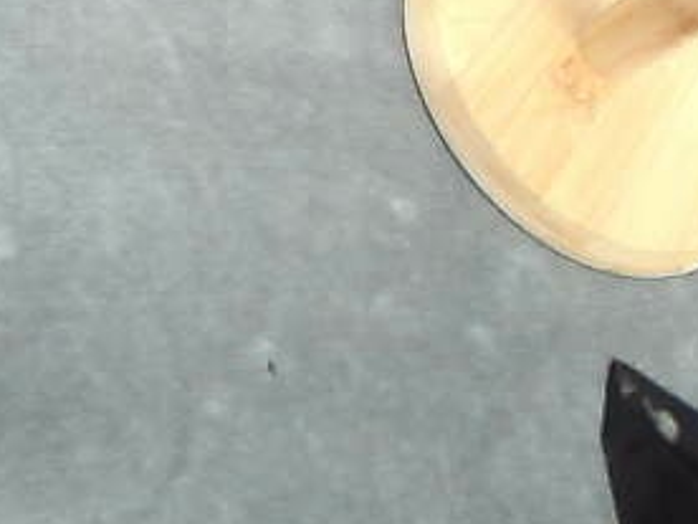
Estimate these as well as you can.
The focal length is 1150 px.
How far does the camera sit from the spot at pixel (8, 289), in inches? 11.3
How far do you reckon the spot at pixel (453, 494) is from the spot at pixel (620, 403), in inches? 8.1
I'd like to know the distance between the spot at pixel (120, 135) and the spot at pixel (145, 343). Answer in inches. 2.3
